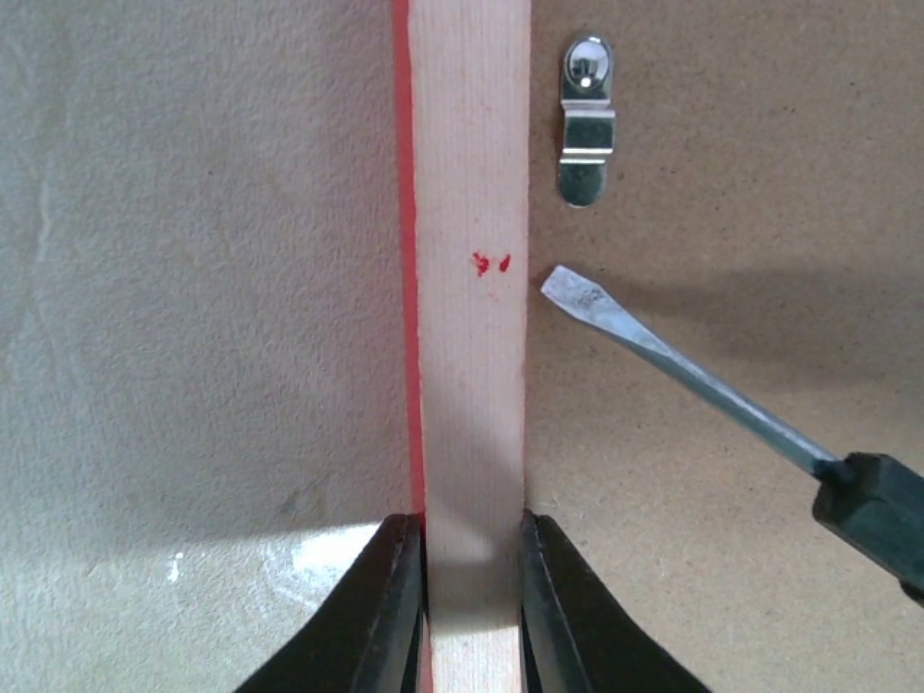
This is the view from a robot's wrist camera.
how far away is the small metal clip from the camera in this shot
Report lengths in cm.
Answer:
About 8.4 cm.
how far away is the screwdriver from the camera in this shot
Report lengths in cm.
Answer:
About 7.0 cm.
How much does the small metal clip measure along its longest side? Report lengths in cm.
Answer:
About 2.4 cm.
